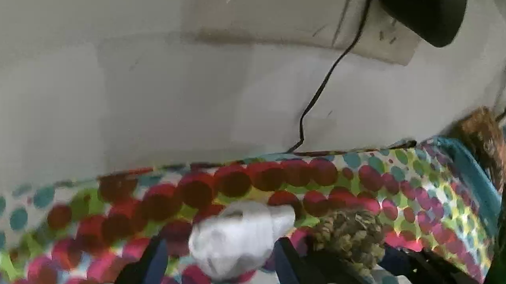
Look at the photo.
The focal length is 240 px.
How far off is the white soft toy from whoever took this picture? Report lengths in m. Format: JSON
Answer:
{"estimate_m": 0.137}
Jaw opening for the white soft toy? Report lengths in m. Format: JSON
Answer:
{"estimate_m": 0.043}
